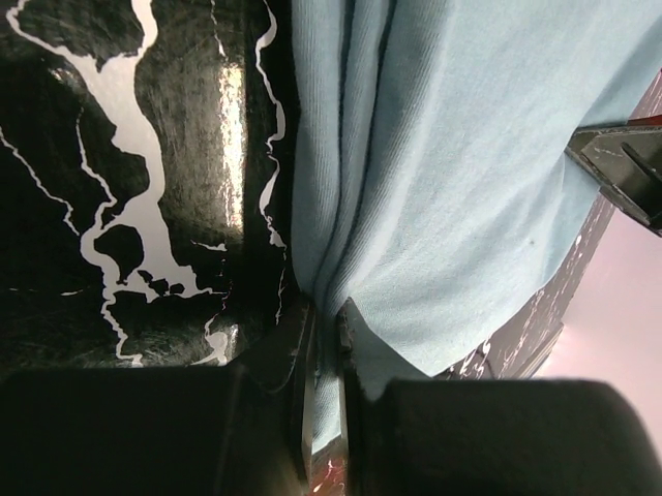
jaw tip to the cloth located at (442, 202) distance (cm)	6.2
